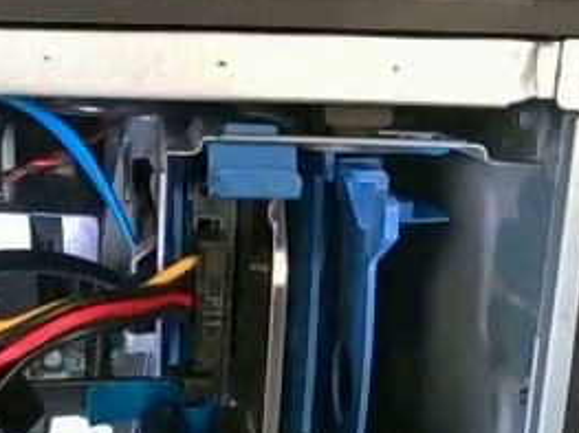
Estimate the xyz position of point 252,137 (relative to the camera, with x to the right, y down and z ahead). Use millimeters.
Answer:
(-7, -14, 158)

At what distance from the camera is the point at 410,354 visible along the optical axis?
0.232 meters

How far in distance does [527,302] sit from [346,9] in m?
0.070

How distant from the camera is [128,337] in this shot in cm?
21.9

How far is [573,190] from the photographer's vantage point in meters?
0.156

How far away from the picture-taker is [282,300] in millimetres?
172

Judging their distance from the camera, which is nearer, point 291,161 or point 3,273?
point 291,161

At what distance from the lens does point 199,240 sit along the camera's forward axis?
16.3 centimetres

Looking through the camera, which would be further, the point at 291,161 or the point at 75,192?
the point at 75,192

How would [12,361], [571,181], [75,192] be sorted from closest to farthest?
[12,361]
[571,181]
[75,192]

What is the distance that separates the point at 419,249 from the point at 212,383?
75 millimetres

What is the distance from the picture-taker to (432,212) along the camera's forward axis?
204 mm

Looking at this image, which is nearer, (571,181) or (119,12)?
(119,12)

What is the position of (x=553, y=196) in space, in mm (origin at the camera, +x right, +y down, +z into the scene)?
(45, -4, 162)

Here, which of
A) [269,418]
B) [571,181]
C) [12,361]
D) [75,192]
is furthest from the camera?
[75,192]

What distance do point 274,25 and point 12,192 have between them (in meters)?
0.094

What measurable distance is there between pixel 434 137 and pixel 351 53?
0.035 meters

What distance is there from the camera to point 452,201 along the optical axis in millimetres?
204

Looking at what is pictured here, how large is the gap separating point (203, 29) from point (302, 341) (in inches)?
3.63

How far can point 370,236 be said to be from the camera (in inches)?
7.39

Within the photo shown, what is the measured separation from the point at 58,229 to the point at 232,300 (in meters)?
0.065

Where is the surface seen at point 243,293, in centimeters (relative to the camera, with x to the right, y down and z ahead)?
(-0.9, 1.5, 16.9)

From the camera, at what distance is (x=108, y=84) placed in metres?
0.138
